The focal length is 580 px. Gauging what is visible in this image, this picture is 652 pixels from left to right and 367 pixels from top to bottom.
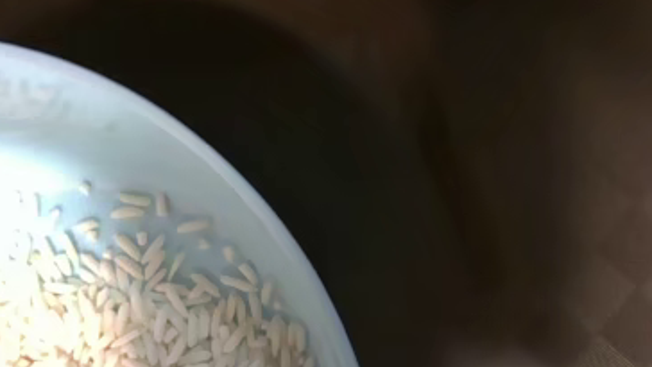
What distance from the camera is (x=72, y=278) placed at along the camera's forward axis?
114mm

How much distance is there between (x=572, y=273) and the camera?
0.115 m

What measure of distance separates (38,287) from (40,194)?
0.018 meters

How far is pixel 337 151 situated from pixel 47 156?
0.178 feet

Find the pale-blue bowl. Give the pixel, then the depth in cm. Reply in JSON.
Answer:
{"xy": [45, 274], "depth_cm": 11.4}

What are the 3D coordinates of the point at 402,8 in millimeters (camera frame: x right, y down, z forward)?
(15, -35, 119)

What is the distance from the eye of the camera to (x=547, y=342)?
0.375ft

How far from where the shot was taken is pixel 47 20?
12.3 cm

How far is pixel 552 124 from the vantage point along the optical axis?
11.6cm

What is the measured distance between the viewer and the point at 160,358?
0.364ft

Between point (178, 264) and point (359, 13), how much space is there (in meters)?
0.061

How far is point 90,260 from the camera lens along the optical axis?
113 mm

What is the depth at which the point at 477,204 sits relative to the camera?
0.382 ft

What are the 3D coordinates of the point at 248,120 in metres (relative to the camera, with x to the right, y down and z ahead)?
(-0.016, -0.012, 0.120)

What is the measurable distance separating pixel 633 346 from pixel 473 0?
0.253ft
